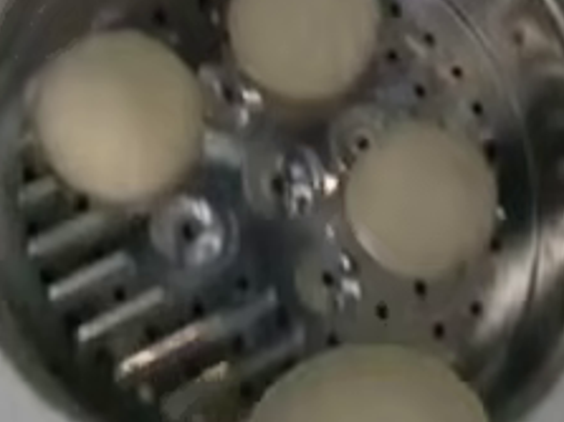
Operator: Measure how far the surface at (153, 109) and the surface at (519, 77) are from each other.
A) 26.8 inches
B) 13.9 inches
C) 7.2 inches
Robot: C
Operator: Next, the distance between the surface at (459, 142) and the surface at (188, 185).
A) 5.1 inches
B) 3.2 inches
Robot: A
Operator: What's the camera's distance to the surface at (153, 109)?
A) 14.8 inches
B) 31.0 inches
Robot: A
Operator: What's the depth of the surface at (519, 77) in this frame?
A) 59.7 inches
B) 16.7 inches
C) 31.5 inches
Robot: B
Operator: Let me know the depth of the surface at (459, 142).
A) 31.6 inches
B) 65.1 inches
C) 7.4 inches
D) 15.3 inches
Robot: D
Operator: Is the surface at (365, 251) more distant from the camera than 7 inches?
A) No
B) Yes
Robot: B
